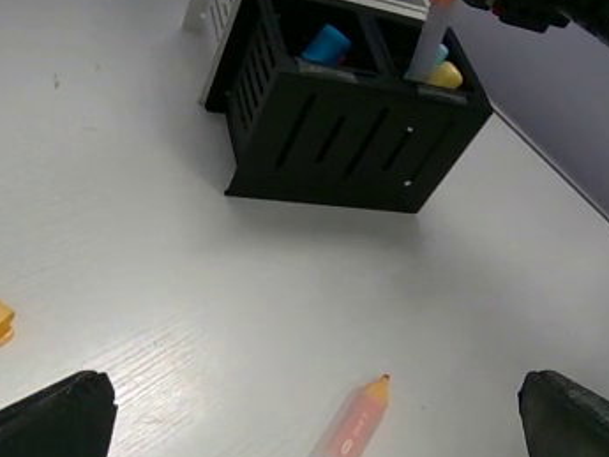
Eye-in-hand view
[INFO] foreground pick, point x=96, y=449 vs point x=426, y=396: Point x=96, y=449.
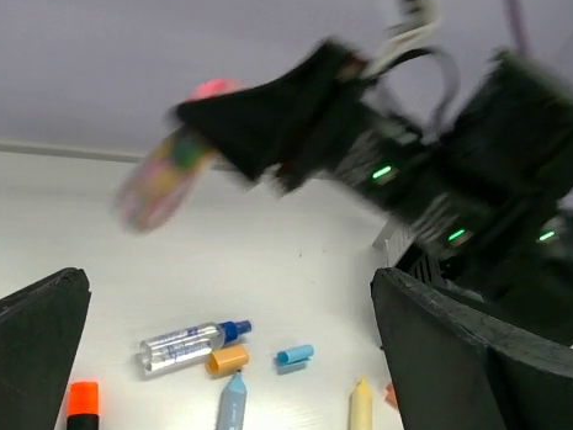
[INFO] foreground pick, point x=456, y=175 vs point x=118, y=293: Point x=456, y=175.
